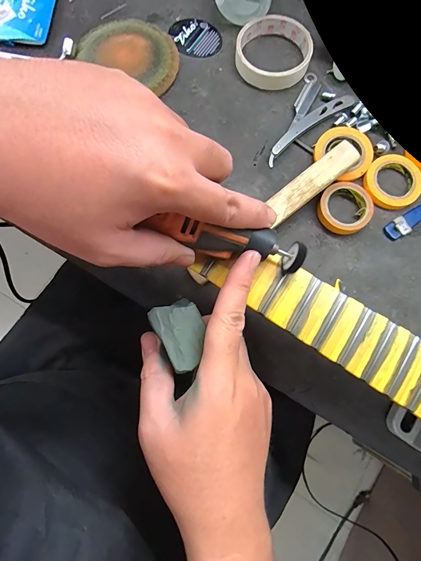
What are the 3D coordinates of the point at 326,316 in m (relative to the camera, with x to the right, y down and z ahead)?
(0.088, 0.028, 0.235)

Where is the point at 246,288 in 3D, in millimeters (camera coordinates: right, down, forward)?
(25, 5, 213)

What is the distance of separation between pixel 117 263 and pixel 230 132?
0.775 feet

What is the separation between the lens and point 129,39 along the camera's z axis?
35.6 cm

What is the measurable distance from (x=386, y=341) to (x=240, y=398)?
121mm

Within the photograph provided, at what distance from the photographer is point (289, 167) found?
1.097 ft

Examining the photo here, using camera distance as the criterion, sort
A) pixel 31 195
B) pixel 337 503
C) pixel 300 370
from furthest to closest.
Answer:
pixel 337 503
pixel 300 370
pixel 31 195

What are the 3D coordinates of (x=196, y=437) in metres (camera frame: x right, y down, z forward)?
(-0.009, 0.098, 0.192)

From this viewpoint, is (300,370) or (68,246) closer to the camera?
(68,246)

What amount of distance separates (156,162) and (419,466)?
32.4 centimetres

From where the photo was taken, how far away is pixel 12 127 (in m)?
0.132

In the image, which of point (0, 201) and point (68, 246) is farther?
point (68, 246)

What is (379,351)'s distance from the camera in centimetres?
23.0

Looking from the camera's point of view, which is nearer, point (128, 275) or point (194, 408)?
point (194, 408)

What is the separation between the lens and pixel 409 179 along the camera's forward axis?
0.324 meters

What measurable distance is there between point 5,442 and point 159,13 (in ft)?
1.565

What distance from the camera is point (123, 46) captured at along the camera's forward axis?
0.353 m

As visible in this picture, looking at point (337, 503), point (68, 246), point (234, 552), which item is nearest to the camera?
point (68, 246)

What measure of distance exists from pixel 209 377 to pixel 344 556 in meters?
1.130

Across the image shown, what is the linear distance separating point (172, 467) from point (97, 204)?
16.3 centimetres

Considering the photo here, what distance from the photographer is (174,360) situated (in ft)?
0.700

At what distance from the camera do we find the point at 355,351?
0.755 feet

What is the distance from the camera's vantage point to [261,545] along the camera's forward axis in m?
0.205
